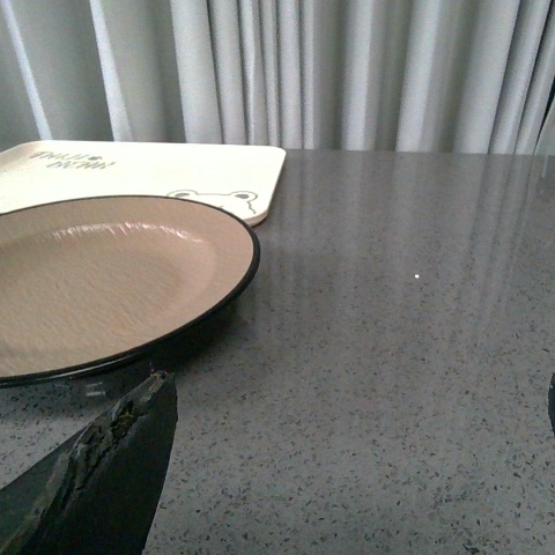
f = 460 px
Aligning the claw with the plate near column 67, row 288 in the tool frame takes 0.179 meters to the left and 0.092 meters down.
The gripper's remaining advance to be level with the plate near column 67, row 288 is 0.196 meters.
